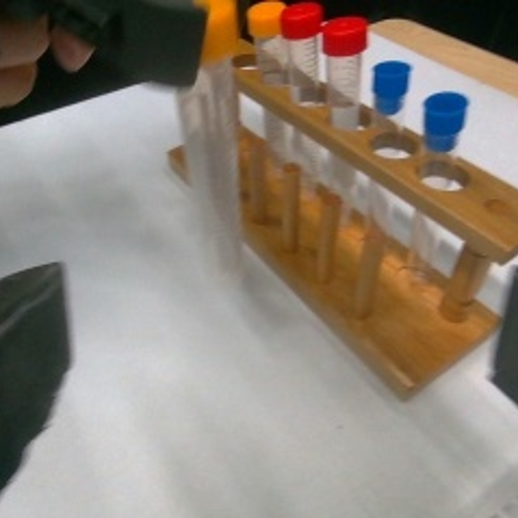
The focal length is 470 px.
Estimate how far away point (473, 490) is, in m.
0.198
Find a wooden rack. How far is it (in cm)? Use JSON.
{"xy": [410, 324], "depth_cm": 24.0}
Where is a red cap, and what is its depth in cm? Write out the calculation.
Pixel: (343, 29)
Opposite edges: (324, 36), (365, 36)
Apparent span = 365 - 324 = 41 px
True span ~ 1.8 cm
Depth = focal length * true span / apparent span = 470 * 1.8 / 41 = 20.6 cm
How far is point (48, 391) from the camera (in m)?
0.080
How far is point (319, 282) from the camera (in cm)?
26.0
